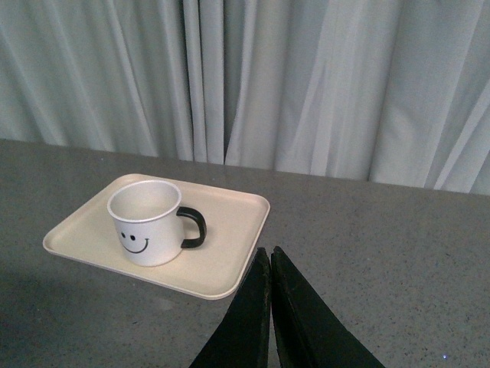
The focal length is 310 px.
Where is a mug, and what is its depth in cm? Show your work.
Position in the image: (145, 211)
Edge pixels: (143, 181), (173, 258)
Size in the image = √((173 - 143)² + (258 - 181)²) = 83 px
Actual size ≈ 11.5 cm
Depth = focal length · actual size / size in the image = 310 · 11.5 / 83 = 43.0 cm
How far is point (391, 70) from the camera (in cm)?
48.6
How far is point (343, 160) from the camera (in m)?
0.60
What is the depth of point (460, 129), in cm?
48.4
